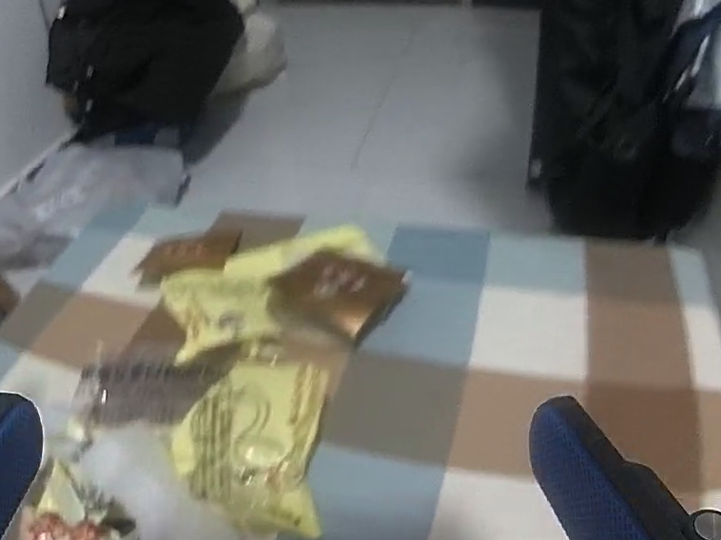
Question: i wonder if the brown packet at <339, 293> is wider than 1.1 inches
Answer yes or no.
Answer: yes

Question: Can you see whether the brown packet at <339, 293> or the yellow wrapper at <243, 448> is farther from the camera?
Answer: the brown packet

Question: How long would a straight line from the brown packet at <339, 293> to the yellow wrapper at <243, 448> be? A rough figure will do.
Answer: 4 inches

